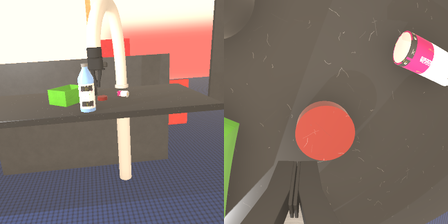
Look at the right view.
the battery at (425, 59) depth along approach from the jaw tips - 41mm.
the battery at (425, 59) offset above or below gripper aim (wrist camera) - Up: 68mm.
required lateral move for the battery at (425, 59) - Right.
